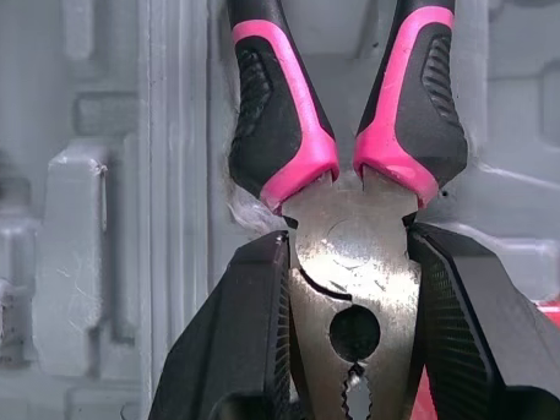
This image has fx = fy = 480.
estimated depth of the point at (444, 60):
9 cm.
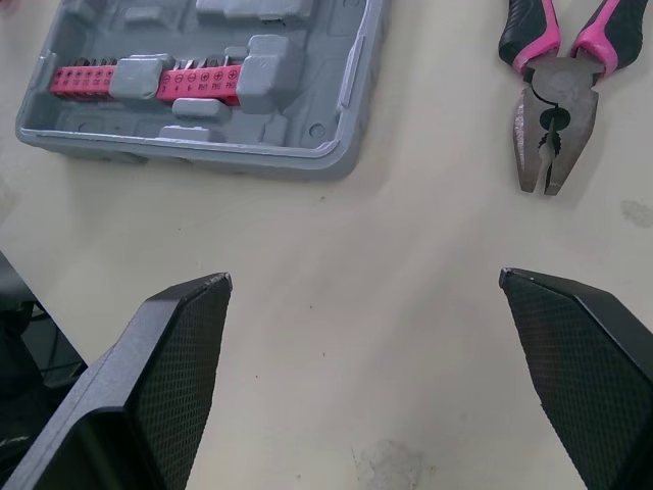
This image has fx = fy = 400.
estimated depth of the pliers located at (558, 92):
16 cm.
